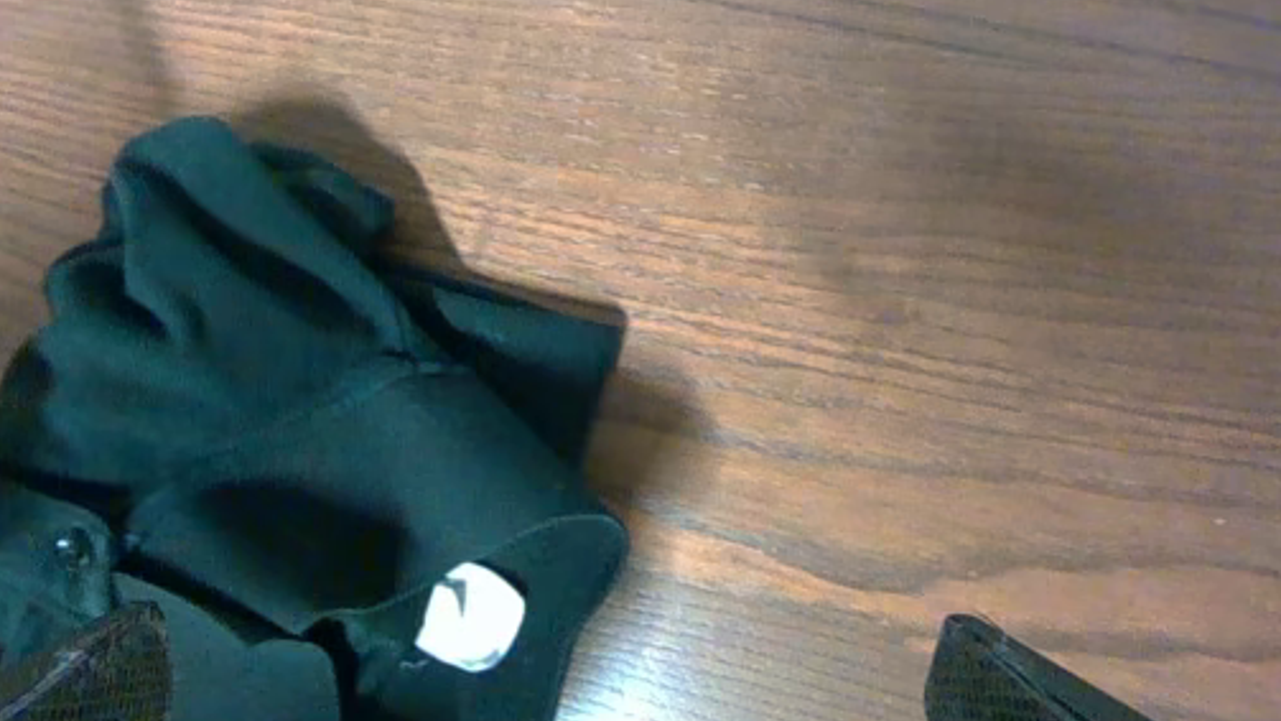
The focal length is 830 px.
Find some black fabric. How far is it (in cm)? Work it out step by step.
Pixel: (289, 416)
Edge pixels: (2, 386), (570, 651)
Size in the image = √((570 − 2)² + (651 − 386)²) = 627 px
Physical size ≈ 21.9 cm
Distance = focal length × physical size ÷ size in the image = 830 × 21.9 ÷ 627 = 29.0 cm
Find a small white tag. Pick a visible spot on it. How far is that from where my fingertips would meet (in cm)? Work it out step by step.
Where the fingertips would meet: at (548, 677), depth ≈ 9.5 cm
Small white tag: at (474, 605), depth ≈ 26.2 cm
Forward = object depth − fingertip depth = 26.2 − 9.5 = 16.7 cm
Right of the fingertips ≈ -2.4 cm
Down from the fingertips ≈ 3.8 cm
Total distance = √(forward² + right² + down²) = √(16.7² + (-2.4)² + 3.8²) = 17.3 cm
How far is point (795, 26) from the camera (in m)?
0.283
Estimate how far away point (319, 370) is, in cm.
27.5
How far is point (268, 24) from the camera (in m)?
0.325
